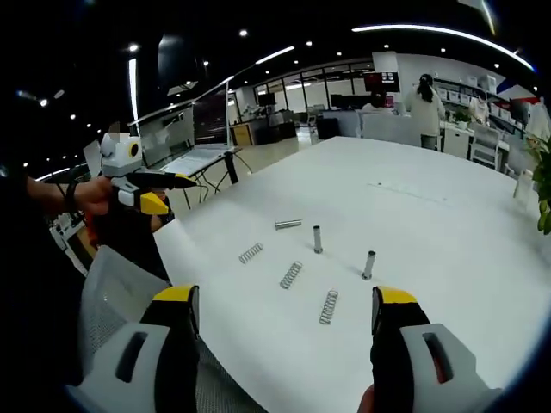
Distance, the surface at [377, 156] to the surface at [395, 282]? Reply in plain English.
Between the surface at [377, 156] and the surface at [395, 282], the distance is 26.0 inches.
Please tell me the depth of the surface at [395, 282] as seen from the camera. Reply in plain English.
The distance between the lens and the surface at [395, 282] is 9.3 inches.
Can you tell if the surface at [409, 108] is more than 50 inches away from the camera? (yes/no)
yes
